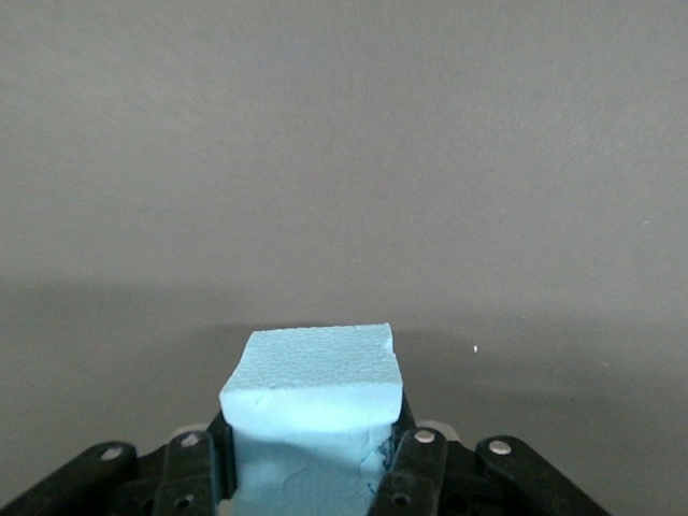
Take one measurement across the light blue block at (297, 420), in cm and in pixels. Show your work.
Actual size ≈ 5.2 cm
Edges: (226, 420), (396, 420)
Size in the image = 396 - 226 = 170 px
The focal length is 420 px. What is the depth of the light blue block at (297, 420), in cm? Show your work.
Distance from the camera = focal length * actual size / size in the image = 420 * 5.2 / 170 = 12.8 cm
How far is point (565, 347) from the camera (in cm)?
23.0
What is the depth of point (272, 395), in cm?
12.9
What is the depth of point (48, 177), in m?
0.219
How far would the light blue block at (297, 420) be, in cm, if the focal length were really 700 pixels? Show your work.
Distance from the camera = focal length * actual size / size in the image = 700 * 5.2 / 170 = 21.4 cm
